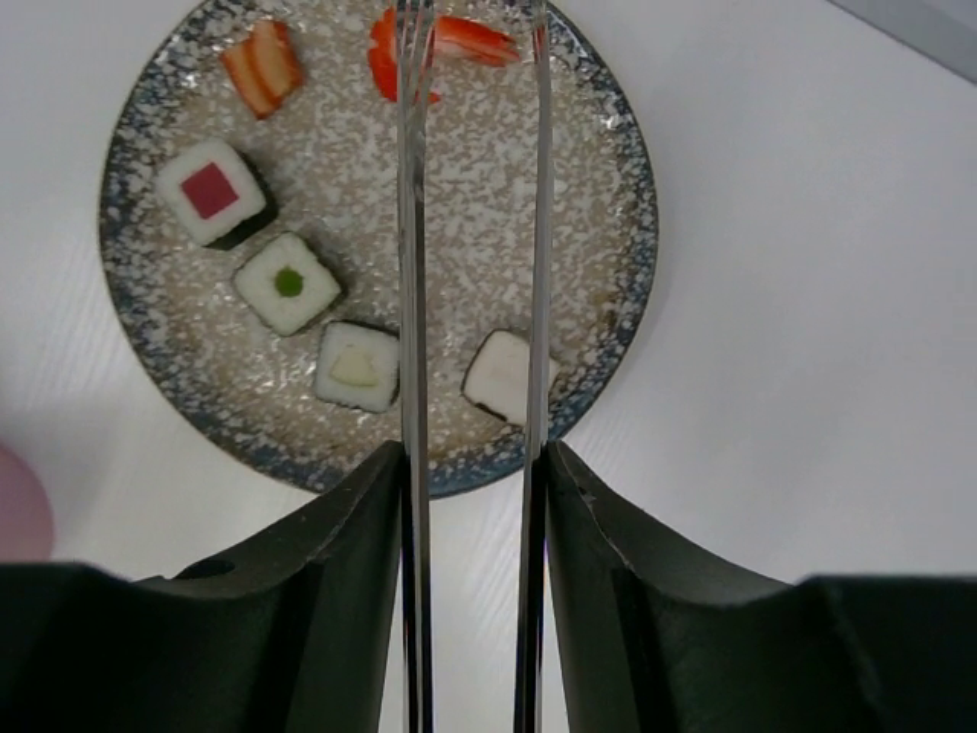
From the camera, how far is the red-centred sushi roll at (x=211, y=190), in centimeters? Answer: 28.0
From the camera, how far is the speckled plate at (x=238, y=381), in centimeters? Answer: 31.3
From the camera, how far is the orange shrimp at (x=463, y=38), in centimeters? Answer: 29.1
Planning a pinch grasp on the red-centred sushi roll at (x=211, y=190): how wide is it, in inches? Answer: 1.7
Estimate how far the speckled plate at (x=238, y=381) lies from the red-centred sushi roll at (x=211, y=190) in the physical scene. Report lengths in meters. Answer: 0.096
